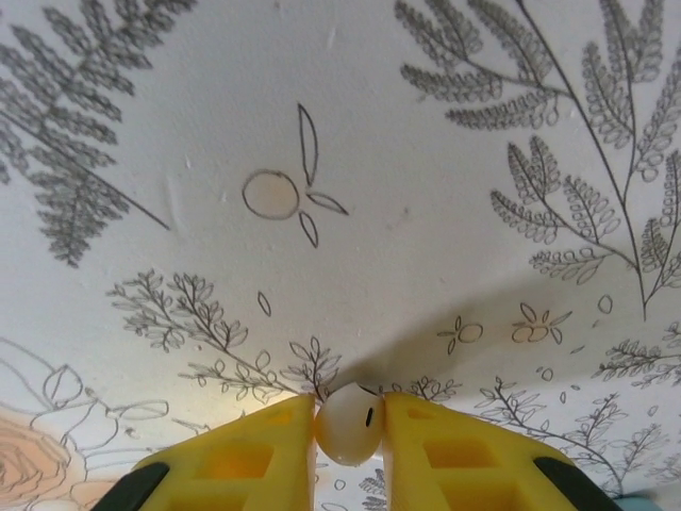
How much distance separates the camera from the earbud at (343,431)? About 8.5 centimetres
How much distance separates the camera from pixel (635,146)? About 6.7 centimetres
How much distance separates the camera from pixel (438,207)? About 6.7 centimetres
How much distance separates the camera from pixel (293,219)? About 6.4 centimetres
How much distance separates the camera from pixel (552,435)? About 12.3 centimetres
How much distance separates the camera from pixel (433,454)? About 7.1 centimetres
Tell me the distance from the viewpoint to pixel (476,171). About 6.5 centimetres
